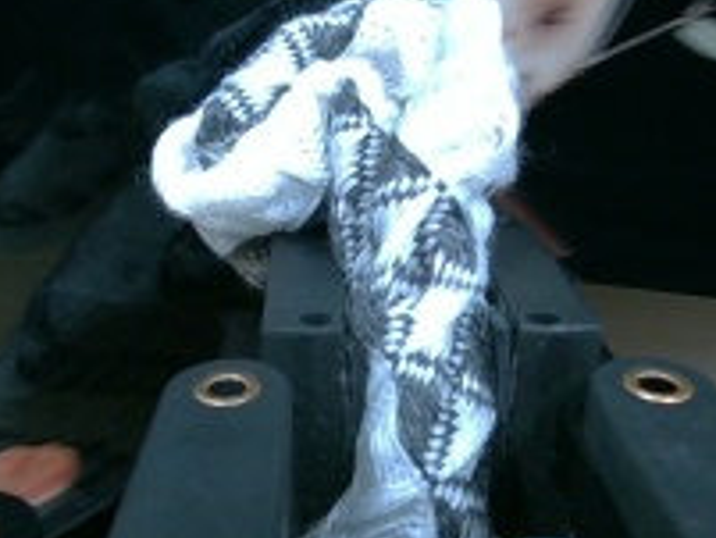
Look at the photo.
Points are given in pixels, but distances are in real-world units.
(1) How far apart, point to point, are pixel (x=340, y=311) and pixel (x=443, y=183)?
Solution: 1.9cm
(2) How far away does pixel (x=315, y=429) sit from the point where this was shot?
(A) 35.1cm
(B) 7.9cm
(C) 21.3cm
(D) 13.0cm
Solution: (B)
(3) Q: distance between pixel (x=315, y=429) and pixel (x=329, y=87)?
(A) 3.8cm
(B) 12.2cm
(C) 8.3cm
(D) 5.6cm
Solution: (A)
